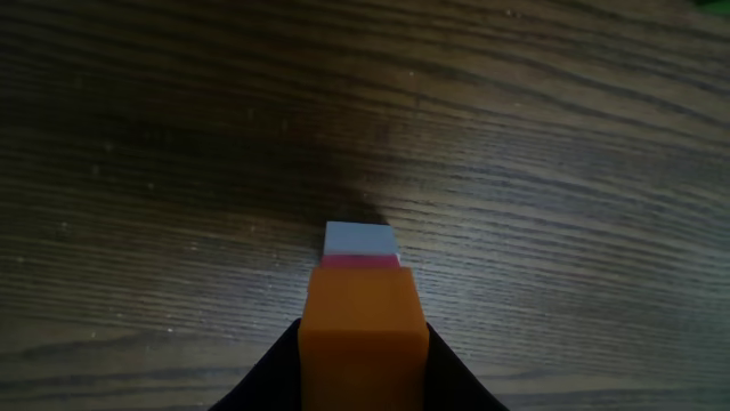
The red-and-pale block @ column 362, row 242 or the orange cube @ column 364, row 314, farther from camera?
[A] the orange cube
[B] the red-and-pale block
B
Please estimate how far pixel column 116, row 320 lies from pixel column 315, row 56.
[A] 20cm
[B] 14cm
B
Verify: pixel column 116, row 320 has smaller depth from the camera than pixel column 315, row 56.
[A] Yes
[B] No
B
Depth estimate for pixel column 120, row 51, please.
[A] 8cm
[B] 13cm
B
Find the distance between pixel column 251, row 25 and the camera.
[A] 23cm
[B] 4cm
[C] 13cm
[D] 7cm
C
